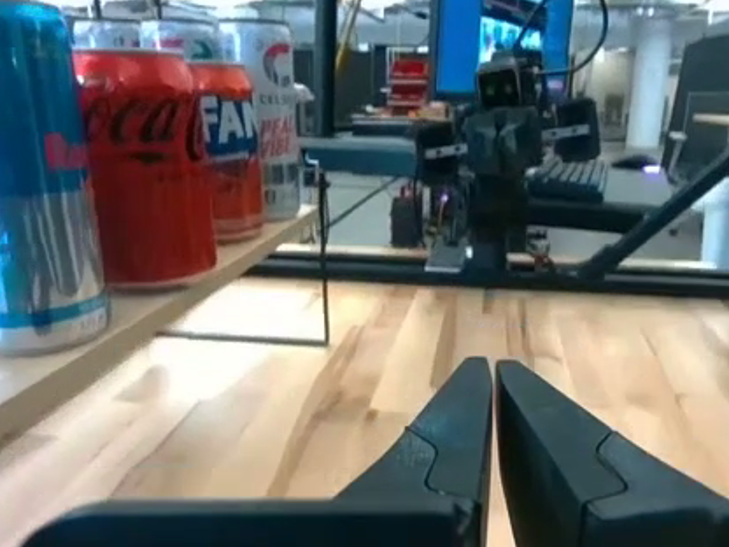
Input: Point x=263, y=235 — depth in mm? Use a full sentence.
Output: The photo places point x=263, y=235 at a depth of 444 mm.
Input: Point x=156, y=188 is how far from the camera in mm? Use a full sentence.
Output: In camera coordinates, point x=156, y=188 has a depth of 303 mm.
Input: Is it point x=659, y=111 or point x=326, y=526 that's farther from the camera? Use a full sentence.
Output: Between point x=326, y=526 and point x=659, y=111, the one that lies farther from the camera is point x=659, y=111.
Input: Check whether point x=498, y=290 lies at a greater depth than point x=719, y=104. (Y/N)
Output: N
Input: Report the depth value at point x=379, y=363. Answer in mm. Use a full sentence.
Output: The distance from the camera to point x=379, y=363 comes out to 556 mm.
Input: Determine the distance from point x=498, y=290 to point x=719, y=104. Answer in mm. Use a full sentence.
Output: The vector from point x=498, y=290 to point x=719, y=104 has a length of 3634 mm.
